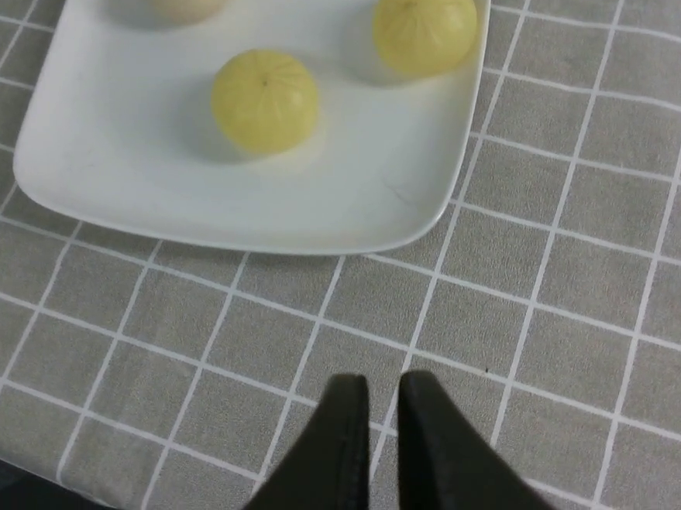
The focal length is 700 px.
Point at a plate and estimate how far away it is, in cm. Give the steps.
Location: (129, 164)
Edges: (30, 103), (474, 103)
Size in the image = 474 - 30 = 444 px
True size ≈ 24.5 cm
Depth = focal length × true size / size in the image = 700 × 24.5 / 444 = 38.6 cm
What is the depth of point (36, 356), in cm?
36.9
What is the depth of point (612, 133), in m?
0.365
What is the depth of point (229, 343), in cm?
35.6
